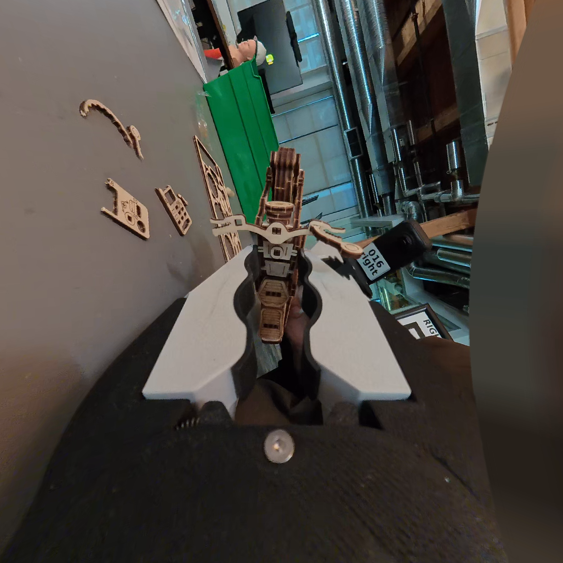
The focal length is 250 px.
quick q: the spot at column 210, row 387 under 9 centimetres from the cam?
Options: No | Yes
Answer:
Yes
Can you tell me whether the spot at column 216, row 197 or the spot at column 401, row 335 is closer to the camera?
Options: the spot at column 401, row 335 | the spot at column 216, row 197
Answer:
the spot at column 401, row 335
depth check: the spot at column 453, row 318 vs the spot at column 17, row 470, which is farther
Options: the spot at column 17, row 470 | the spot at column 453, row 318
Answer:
the spot at column 453, row 318
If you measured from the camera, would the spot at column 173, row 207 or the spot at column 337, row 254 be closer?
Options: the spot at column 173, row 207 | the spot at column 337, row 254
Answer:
the spot at column 173, row 207
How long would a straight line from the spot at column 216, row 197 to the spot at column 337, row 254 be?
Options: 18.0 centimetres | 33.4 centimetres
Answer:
18.0 centimetres
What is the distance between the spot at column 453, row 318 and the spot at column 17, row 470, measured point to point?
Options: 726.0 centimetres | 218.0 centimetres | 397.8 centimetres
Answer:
397.8 centimetres
